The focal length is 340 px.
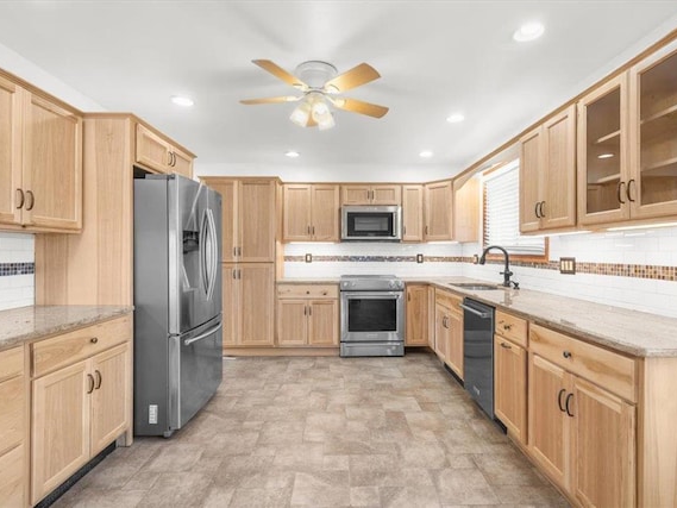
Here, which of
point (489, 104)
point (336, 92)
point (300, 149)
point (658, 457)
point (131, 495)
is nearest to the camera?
point (658, 457)

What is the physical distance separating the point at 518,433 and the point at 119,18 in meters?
3.31

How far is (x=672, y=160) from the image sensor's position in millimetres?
1421

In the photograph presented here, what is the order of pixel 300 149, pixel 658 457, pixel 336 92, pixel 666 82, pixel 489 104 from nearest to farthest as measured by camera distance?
pixel 658 457, pixel 666 82, pixel 336 92, pixel 489 104, pixel 300 149

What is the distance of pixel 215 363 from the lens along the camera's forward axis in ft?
9.76

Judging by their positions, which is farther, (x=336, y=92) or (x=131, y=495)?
(x=336, y=92)

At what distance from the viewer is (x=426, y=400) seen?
2915 millimetres

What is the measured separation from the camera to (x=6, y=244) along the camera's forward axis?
2.12 metres

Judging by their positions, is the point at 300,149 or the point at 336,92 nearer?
the point at 336,92

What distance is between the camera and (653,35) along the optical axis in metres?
1.88

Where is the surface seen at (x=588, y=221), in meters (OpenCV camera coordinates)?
(1.45, -0.19, 1.92)

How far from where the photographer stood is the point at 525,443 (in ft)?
6.46

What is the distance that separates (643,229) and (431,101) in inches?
69.4

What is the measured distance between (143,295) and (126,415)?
2.56 ft

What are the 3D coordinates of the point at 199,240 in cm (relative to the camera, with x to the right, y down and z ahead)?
(-107, -10, 264)

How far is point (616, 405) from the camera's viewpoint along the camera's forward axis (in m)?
1.28

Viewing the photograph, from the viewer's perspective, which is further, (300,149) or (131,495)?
(300,149)

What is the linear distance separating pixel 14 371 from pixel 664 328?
9.34ft

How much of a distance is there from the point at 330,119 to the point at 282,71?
563 mm

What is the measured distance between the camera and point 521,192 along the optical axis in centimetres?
261

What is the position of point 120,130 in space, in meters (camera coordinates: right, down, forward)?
(-1.42, -0.81, 2.27)

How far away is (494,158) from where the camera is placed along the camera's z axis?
3.17 m

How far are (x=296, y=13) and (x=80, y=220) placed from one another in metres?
1.84
